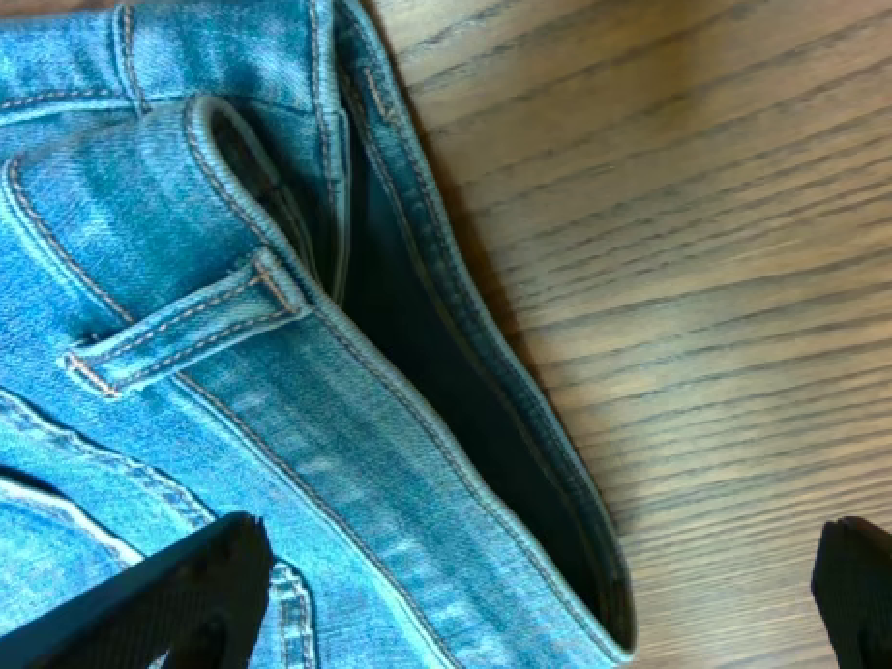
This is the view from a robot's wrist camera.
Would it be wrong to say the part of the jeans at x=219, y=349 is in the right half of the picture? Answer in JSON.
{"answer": "yes"}
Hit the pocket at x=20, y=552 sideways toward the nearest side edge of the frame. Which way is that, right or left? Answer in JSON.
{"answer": "left"}
